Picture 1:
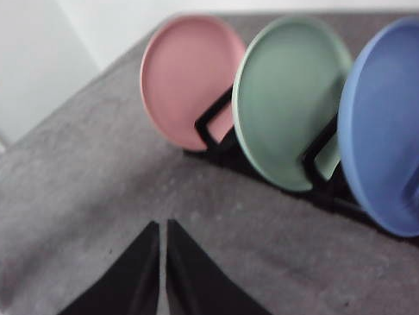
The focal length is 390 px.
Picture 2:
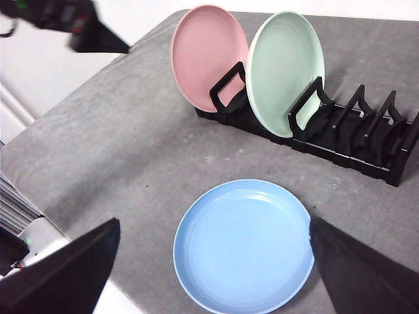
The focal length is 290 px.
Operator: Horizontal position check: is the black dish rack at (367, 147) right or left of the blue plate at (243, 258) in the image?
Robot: Right
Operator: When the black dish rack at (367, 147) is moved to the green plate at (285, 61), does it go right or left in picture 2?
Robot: Left
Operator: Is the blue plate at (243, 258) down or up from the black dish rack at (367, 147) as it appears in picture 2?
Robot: Down
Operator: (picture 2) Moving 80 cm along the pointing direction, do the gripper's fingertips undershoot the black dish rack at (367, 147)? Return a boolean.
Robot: False
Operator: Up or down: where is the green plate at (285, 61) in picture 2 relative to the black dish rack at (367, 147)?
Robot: Up
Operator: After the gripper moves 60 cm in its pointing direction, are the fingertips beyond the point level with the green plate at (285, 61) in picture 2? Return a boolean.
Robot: True
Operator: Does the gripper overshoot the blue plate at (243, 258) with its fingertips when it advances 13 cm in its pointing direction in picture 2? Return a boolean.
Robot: False
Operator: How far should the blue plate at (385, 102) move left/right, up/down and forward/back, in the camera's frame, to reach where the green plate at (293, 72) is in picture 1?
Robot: Left by 5.6 cm, then up by 4.4 cm, then forward by 8.8 cm
